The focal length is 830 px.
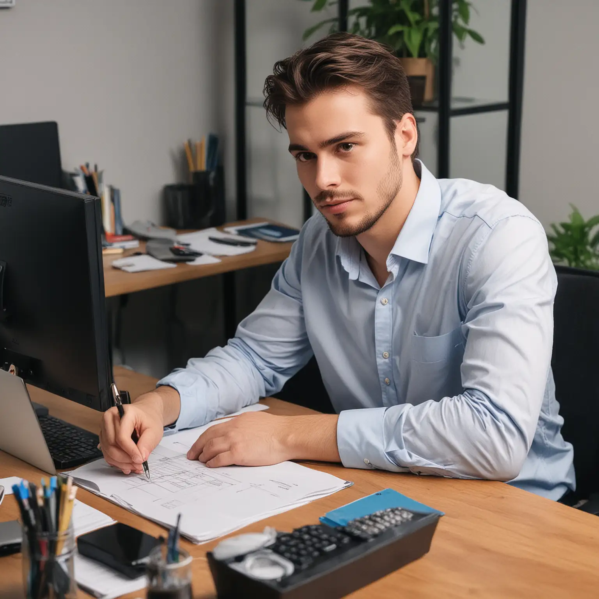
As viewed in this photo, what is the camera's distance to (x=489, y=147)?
9.75 feet

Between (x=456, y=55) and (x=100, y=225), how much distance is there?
199cm

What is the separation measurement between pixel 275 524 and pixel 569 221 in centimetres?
242

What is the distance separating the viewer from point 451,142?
2.80 m

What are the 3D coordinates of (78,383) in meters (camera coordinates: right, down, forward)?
(-0.32, 0.12, 1.22)

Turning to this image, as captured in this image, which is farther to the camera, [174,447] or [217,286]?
[217,286]

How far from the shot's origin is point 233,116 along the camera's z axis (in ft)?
11.0

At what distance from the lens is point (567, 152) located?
3.14 metres

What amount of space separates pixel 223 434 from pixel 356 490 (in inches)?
8.6

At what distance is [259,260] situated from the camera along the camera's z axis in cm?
266

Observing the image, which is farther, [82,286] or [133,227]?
[133,227]

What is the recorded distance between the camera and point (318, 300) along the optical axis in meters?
1.55

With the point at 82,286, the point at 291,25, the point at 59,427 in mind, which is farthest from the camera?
the point at 291,25

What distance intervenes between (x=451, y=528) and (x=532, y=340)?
1.06 ft

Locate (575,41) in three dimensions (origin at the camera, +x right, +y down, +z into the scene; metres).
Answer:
(1.01, -0.94, 3.04)

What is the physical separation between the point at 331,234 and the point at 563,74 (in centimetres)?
190

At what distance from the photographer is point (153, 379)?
5.35 ft

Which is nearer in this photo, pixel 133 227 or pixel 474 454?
pixel 474 454

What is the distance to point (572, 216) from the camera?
2871mm

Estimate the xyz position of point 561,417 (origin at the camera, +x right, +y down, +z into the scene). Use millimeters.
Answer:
(461, 208, 1468)

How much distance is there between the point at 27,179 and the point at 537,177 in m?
1.89

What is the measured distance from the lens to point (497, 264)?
129 cm

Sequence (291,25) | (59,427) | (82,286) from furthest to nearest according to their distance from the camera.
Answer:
1. (291,25)
2. (59,427)
3. (82,286)
